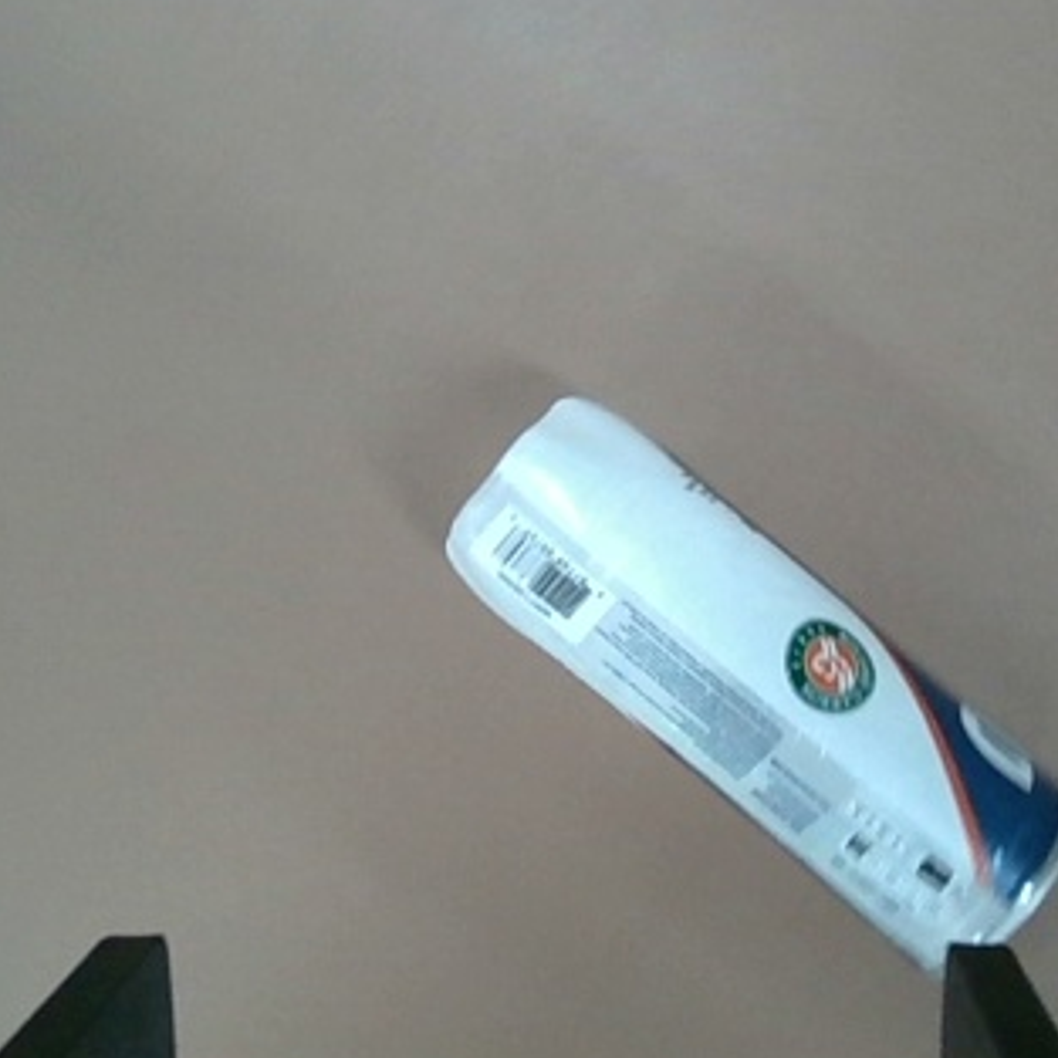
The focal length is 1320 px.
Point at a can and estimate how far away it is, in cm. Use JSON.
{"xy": [596, 542], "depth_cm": 39.4}
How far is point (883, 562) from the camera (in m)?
0.46
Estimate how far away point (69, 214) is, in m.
0.47
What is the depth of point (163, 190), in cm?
46.4
